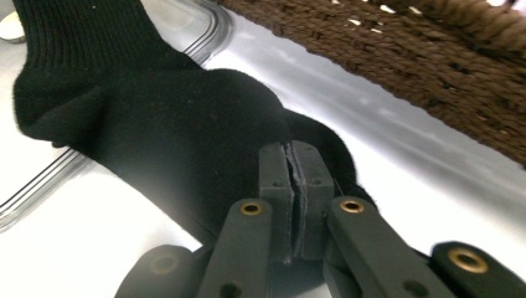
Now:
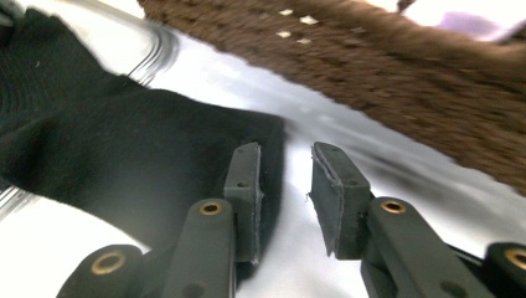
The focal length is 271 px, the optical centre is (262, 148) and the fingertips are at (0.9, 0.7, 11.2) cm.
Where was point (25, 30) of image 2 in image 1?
out of view
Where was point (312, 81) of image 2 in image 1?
[377, 73]
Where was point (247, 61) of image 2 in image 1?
[306, 47]
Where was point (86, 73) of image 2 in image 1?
[147, 43]
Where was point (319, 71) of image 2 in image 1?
[388, 63]
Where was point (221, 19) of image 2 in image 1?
[288, 1]
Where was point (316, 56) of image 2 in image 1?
[389, 47]
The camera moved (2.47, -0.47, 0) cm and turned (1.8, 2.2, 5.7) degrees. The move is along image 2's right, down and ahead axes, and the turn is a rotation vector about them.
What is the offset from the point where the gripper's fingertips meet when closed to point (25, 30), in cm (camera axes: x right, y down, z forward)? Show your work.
In image 1: out of view, so can't triangulate
Depth by eye ≈ 19.0 cm
Right of the camera ≈ -16.8 cm
Down from the camera ≈ -8.3 cm
Offset = (right, down, depth) − fingertips = (-16.8, -8.3, 19.0) − (0.9, 0.7, 11.2) = (-17.7, -9.0, 7.8) cm
If I closed now, would that point be between the fingertips? no
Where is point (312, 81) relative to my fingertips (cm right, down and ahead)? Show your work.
In image 1: (377, 73)
Lens distortion: small
With the camera's turn undone = (377, 73) rotated by (-1.8, -2.2, -5.7) degrees = (357, 73)
Disparity in x = 357 − 312 = 45 px
Pixels from centre = 357 − 262 = 95 px
Depth = (focal length × move right − pixels from centre × move ahead) ÷ disparity = (271 × 2.47 − 95 × 0) ÷ 45 = (669.37 − 0) ÷ 45 = 669.37 ÷ 45 = 14.9 cm
Right of the camera = (x − centre x) × depth ÷ focal length = (312 − 262) × 14.9 ÷ 271 = 2.7 cm
Down from the camera = (y − centre y) × depth ÷ focal length = (81 − 148) × 14.9 ÷ 271 = -3.7 cm
Offset = (right, down, depth) − fingertips = (2.7, -3.7, 14.9) − (0.9, 0.7, 11.2) = (1.8, -4.4, 3.7) cm
If I closed now, would that point be between the fingertips? no
